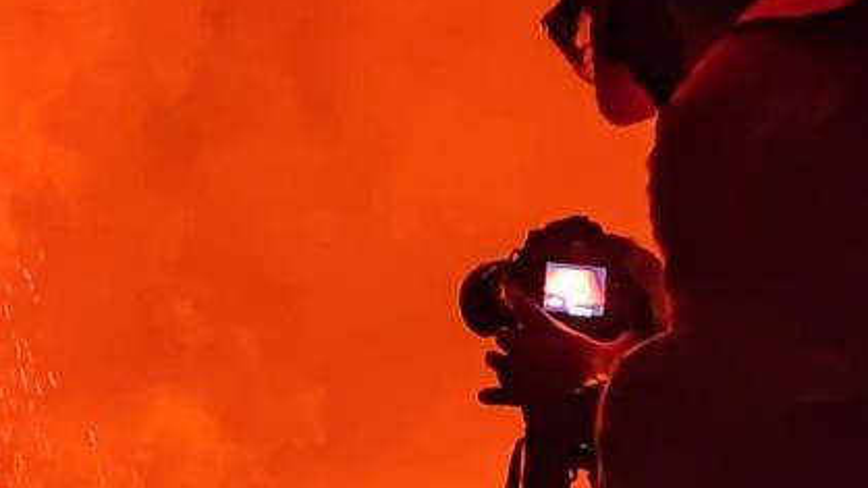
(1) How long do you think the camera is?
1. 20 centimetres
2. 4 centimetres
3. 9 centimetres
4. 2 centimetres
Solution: 1
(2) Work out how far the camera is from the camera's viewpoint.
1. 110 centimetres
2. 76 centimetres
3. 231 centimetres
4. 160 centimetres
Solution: 3
